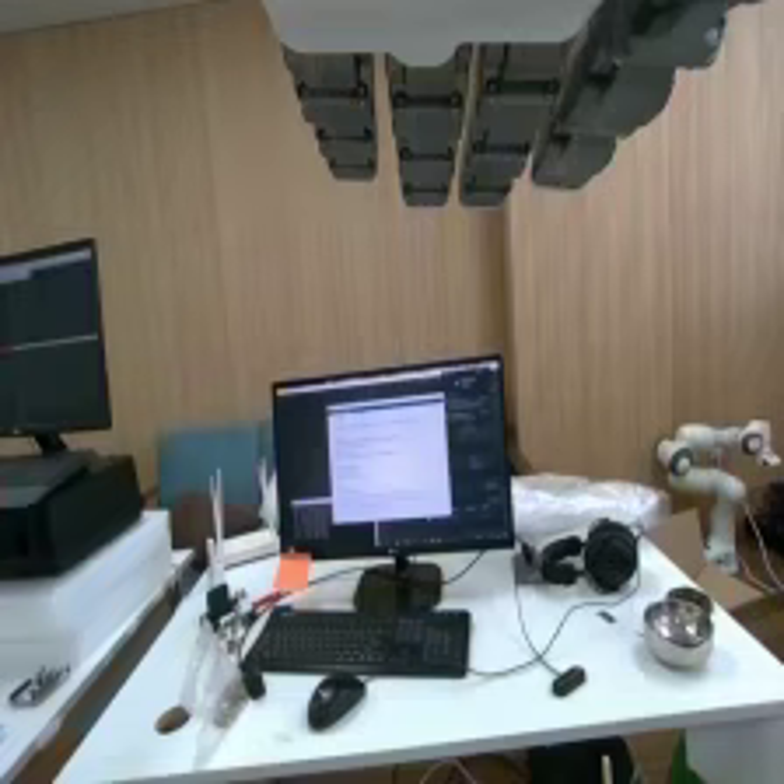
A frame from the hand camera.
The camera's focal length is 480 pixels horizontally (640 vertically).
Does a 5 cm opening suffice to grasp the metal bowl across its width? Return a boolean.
false

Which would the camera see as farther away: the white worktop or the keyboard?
The keyboard, by depth.

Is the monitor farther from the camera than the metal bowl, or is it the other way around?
I think the monitor.

